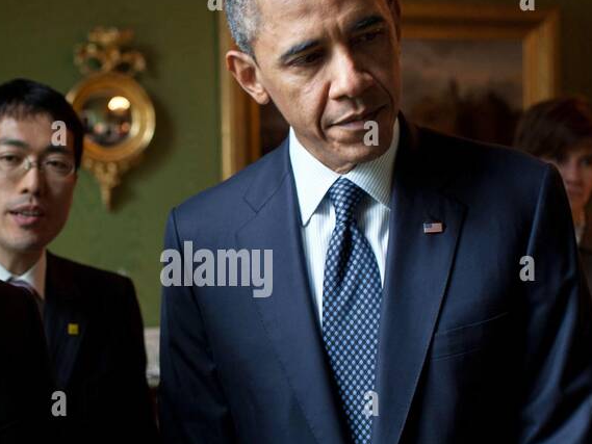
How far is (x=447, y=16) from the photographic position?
27.3 ft

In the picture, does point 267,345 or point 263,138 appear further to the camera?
point 263,138

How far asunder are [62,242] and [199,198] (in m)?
5.51

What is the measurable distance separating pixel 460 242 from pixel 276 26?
0.45 meters

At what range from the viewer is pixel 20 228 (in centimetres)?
278

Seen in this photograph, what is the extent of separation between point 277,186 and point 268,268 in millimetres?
153

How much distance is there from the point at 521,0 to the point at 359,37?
6.85 metres

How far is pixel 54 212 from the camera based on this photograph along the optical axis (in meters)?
2.81

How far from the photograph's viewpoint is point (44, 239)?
2.83 meters

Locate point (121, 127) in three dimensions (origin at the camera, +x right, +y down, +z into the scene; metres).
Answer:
(-1.10, -0.60, 7.59)

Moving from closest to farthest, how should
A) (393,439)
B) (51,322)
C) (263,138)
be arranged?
1. (393,439)
2. (51,322)
3. (263,138)

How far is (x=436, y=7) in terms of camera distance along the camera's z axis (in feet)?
27.2

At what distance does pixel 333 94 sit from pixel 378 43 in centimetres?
11

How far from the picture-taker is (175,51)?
7.77 m

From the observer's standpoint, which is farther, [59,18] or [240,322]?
[59,18]

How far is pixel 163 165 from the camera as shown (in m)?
7.73

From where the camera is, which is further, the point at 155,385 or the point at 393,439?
the point at 155,385

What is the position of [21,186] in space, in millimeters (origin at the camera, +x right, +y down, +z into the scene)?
(-643, -84, 2790)

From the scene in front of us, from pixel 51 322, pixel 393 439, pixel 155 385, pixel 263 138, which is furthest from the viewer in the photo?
pixel 263 138

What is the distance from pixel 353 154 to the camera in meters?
1.93

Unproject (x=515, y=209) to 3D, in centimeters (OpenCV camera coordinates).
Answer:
(35, -2, 198)

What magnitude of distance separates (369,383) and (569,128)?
2154mm

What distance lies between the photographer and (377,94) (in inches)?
74.0
